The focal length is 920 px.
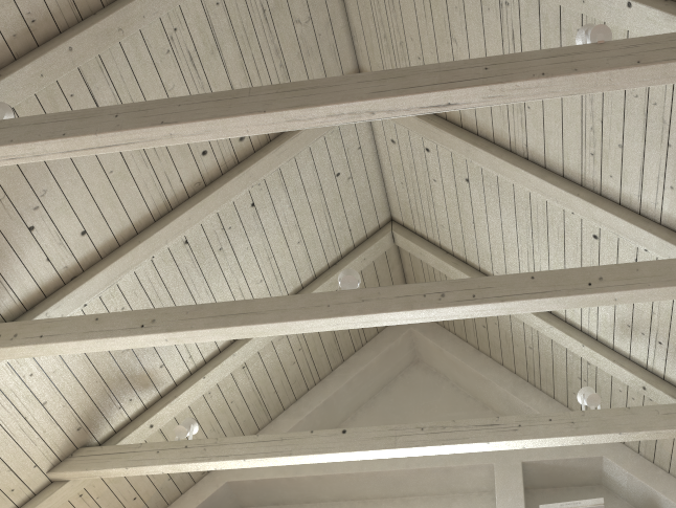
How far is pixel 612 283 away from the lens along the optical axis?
2.12 metres

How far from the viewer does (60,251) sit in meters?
2.54

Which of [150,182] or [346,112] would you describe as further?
[150,182]

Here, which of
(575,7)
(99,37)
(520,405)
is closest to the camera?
(575,7)

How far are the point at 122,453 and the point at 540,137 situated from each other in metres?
1.55

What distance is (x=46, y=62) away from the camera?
224 cm

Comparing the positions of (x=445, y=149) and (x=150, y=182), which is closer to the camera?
(x=150, y=182)

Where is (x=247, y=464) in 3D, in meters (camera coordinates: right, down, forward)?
(-0.27, 0.63, 2.74)

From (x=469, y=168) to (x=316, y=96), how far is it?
1079 millimetres

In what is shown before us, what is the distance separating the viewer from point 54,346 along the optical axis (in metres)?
2.37

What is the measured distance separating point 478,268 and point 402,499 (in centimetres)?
92

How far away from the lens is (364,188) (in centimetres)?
322

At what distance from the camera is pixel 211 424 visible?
3.25 metres

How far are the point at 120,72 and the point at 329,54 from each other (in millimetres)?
681

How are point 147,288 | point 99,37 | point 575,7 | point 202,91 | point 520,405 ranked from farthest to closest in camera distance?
point 520,405 → point 147,288 → point 202,91 → point 99,37 → point 575,7

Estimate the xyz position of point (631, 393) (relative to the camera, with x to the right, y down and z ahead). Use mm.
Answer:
(932, 437, 2847)

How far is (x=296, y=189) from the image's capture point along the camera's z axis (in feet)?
9.86

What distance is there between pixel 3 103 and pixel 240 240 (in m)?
0.98

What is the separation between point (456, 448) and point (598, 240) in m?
0.71

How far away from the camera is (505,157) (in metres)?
2.58

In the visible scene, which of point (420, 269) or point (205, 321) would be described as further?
point (420, 269)

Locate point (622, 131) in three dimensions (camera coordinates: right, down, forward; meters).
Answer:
(0.67, -0.29, 2.21)

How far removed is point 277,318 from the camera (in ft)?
7.43
